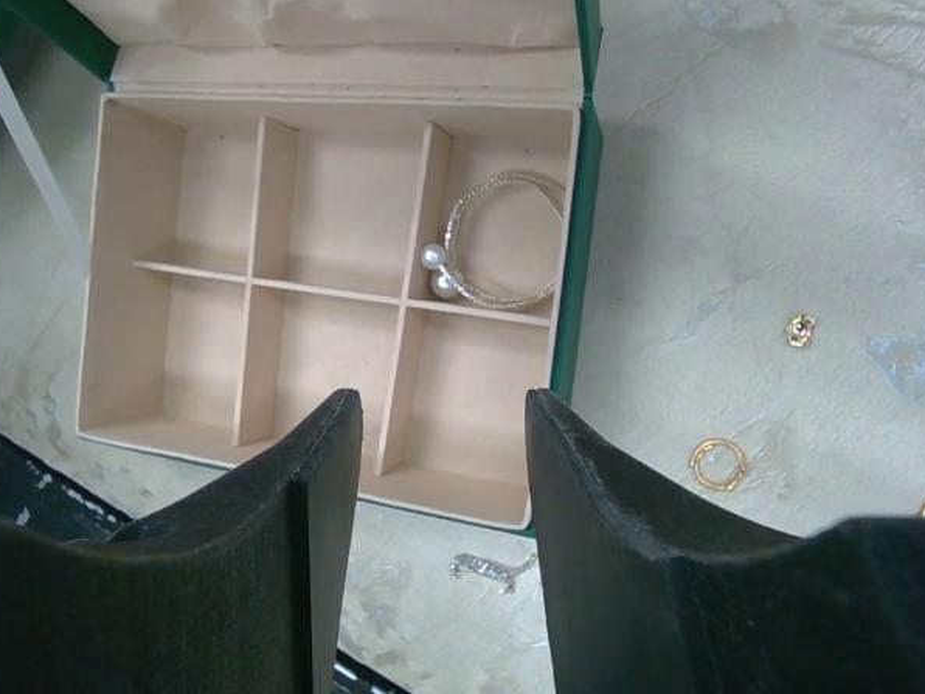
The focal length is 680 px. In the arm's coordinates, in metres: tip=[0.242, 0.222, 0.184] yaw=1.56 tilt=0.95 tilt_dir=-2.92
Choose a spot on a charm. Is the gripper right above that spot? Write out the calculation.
Charm: pixel (488, 569)
Where the gripper would land: (556, 370)
Gap right in the picture ≈ -0.034 m
Gap up in the picture ≈ -0.097 m
Picture right, in the arm's axes = (cos(yaw), sin(yaw)) = (cos(1.56), sin(1.56)) = (0.011, 1.000)
Picture up, in the arm's axes = (-sin(yaw), cos(yaw)) = (-1.000, 0.011)
Move = gap right · picture right + gap up · picture up = -0.034 · (0.011, 1.000) + (-0.097) · (-1.000, 0.011) = (0.097, -0.035) m
Goal = tip + move = (0.242, 0.222) + (0.097, -0.035) = (0.339, 0.187) m
Distance to move = √(0.097² + (-0.035)²) = 0.103 m
Lined up (within 0.02 m)? 0.103 ≥ 0.02, so no
